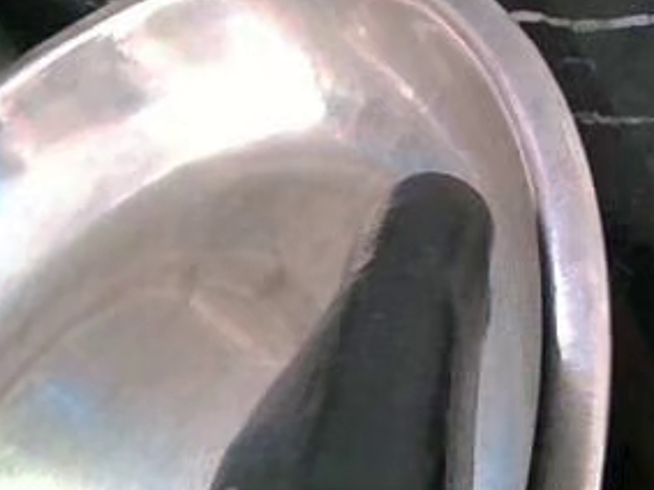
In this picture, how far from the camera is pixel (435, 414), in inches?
Approximately 2.6 in.
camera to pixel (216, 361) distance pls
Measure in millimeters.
Maybe 174 mm.
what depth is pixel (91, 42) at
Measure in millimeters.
Estimated at 212 mm.
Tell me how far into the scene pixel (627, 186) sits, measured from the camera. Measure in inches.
Approximately 5.3 in.
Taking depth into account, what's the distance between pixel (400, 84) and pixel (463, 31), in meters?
approx 0.026 m
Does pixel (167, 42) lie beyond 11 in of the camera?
no
